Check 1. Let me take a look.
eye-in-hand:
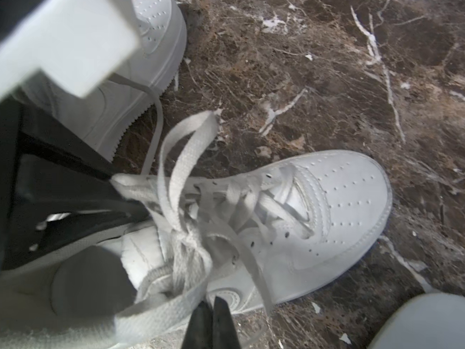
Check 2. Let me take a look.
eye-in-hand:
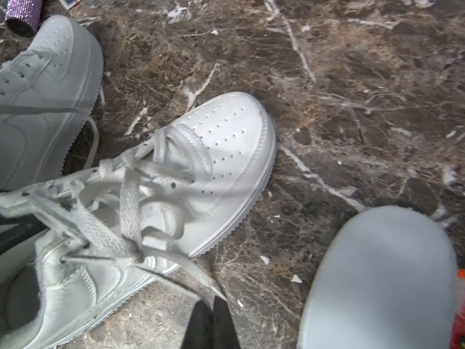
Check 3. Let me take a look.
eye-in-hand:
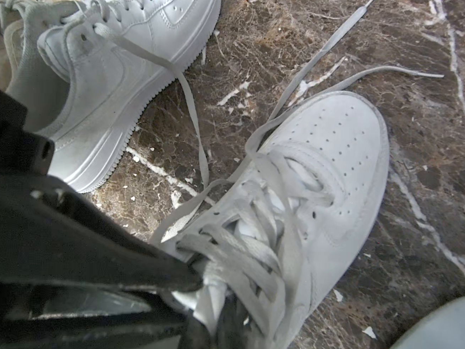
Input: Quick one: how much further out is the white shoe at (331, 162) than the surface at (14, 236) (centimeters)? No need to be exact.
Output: 9 cm
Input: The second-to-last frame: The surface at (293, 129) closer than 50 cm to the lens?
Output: yep
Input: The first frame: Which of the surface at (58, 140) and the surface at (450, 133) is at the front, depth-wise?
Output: the surface at (58, 140)
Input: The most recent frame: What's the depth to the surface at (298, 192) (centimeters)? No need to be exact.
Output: 13 cm
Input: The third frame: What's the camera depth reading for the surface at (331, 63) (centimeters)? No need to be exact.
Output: 25 cm
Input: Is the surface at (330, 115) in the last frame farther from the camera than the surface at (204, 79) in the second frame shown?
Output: nope
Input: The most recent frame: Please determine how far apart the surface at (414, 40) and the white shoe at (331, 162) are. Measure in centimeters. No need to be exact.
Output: 18 cm
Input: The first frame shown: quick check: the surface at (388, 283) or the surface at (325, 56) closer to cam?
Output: the surface at (388, 283)
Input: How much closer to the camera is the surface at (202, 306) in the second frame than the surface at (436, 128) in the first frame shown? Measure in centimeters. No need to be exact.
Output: 17 cm
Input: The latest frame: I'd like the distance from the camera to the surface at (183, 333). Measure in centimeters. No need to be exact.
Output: 7 cm
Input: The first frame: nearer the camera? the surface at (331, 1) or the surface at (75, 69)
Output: the surface at (75, 69)
